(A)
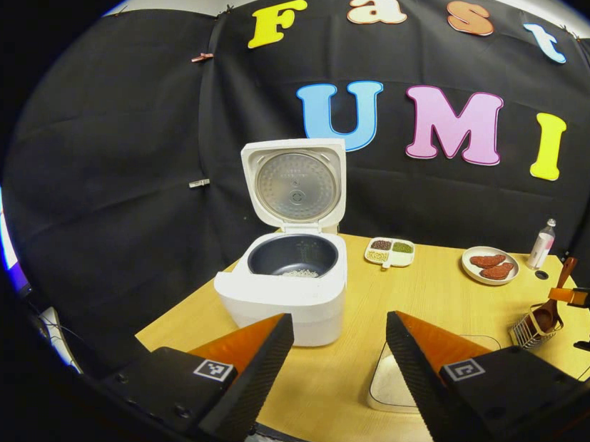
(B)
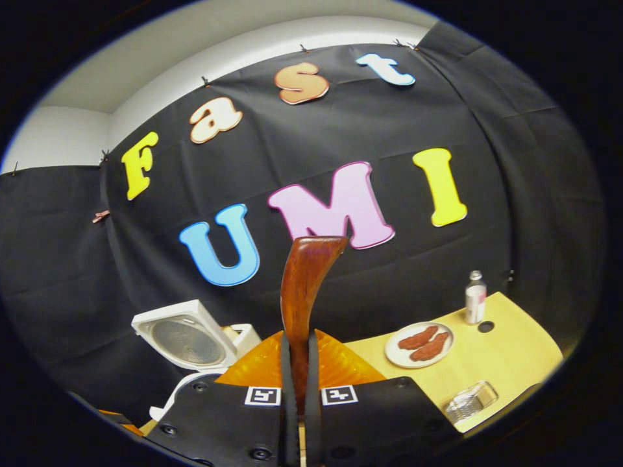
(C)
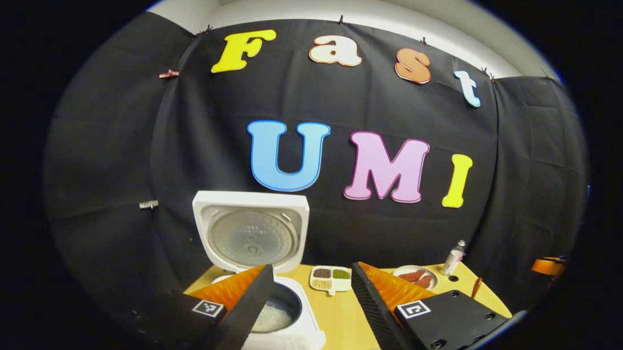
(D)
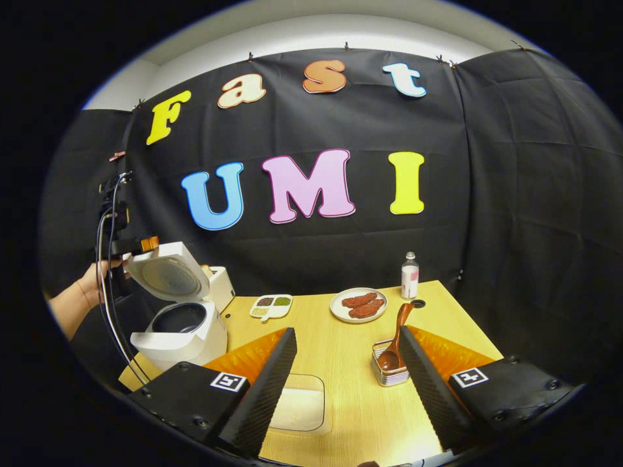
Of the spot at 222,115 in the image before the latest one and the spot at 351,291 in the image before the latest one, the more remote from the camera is the spot at 222,115 in the image before the latest one.
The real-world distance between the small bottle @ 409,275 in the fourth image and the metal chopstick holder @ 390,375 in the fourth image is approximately 15.7 inches.
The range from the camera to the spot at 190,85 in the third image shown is 25.5 inches.
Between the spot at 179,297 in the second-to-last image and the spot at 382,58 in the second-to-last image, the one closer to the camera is the spot at 179,297 in the second-to-last image.
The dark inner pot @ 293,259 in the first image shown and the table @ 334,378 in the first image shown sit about 14.0 inches from each other.
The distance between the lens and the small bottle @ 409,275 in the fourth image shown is 24.3 inches.
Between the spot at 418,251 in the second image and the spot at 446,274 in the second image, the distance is 6.6 inches.
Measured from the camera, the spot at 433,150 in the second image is 23.6 inches away.
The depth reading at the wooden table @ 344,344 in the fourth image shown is 19.7 inches.
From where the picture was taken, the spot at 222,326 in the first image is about 18.3 inches away.
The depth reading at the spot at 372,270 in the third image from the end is 26.2 inches.
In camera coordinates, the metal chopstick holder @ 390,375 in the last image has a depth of 11.6 inches.
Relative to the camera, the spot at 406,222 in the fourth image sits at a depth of 32.7 inches.
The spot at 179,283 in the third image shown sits 25.5 inches from the camera.
